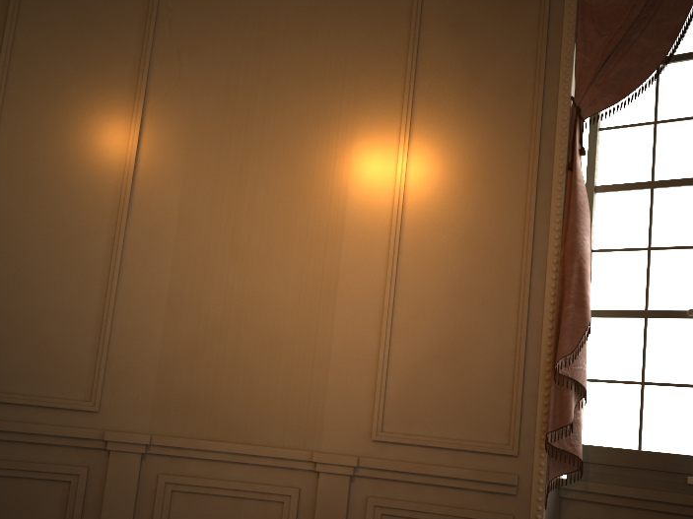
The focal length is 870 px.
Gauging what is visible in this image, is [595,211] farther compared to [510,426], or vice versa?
[595,211]

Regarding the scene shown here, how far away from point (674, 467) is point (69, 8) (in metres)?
3.65

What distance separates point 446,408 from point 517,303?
0.60m

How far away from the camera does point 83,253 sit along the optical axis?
14.2ft

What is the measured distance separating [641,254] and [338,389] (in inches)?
62.1

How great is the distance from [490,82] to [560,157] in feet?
1.79

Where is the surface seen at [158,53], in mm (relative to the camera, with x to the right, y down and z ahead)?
(-974, -1065, 4554)

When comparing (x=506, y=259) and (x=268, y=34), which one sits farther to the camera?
(x=268, y=34)

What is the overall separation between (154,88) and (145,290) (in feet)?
3.44

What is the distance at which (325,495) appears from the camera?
4.12m

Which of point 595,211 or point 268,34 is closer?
point 595,211

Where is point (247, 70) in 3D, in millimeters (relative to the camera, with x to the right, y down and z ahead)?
(-515, -987, 4594)

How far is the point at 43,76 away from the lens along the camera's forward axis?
14.4 feet

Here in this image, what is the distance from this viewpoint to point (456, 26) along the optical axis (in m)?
4.51

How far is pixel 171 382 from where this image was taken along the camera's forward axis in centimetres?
428

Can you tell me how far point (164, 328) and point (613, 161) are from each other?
93.1 inches

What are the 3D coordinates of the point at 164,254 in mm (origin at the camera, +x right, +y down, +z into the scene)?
(-914, -24, 4386)

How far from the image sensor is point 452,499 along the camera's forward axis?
403 cm

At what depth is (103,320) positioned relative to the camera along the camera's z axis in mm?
4269

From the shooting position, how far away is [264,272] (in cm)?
440

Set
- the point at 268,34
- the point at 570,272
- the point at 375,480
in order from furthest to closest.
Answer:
the point at 268,34
the point at 375,480
the point at 570,272

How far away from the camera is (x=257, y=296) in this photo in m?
4.38

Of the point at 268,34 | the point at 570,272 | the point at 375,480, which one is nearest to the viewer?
the point at 570,272
